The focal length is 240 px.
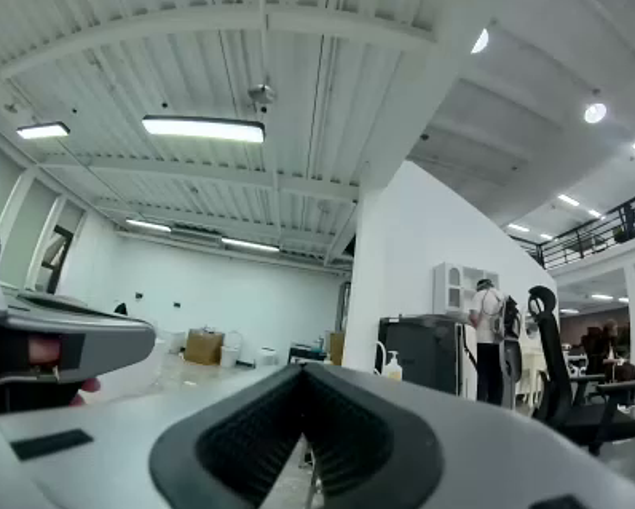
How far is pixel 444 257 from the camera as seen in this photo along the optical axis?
10.933ft

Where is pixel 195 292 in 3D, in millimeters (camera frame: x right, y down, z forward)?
(-2911, 937, 5338)

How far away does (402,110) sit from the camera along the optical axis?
5.118ft

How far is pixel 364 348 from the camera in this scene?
2035 millimetres

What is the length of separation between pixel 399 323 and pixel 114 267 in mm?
6851

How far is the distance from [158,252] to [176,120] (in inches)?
189.28

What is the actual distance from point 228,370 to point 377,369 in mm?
3808

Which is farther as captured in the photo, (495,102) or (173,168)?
(495,102)

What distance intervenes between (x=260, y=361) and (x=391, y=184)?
14.598ft

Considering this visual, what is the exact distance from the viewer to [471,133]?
17.409 ft

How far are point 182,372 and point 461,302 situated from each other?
458.0 centimetres

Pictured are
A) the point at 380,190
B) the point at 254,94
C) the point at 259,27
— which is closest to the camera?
the point at 259,27

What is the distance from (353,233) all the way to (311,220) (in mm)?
788

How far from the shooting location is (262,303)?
5.468 m

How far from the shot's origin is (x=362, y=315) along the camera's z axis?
2.135 meters

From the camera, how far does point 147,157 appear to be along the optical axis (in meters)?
2.730

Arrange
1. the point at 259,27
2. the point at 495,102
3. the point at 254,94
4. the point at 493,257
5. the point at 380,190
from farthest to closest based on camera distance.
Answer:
the point at 495,102 > the point at 493,257 > the point at 380,190 > the point at 254,94 > the point at 259,27

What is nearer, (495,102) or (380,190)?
(380,190)

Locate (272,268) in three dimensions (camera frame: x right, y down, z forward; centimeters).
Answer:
(-108.3, 35.0, 567.6)

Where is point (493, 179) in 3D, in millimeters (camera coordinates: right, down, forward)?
(5534, -2292, 6453)

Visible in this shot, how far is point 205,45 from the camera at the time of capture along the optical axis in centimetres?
131.4

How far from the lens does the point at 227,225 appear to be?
4.449 metres

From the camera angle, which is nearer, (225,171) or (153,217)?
(225,171)
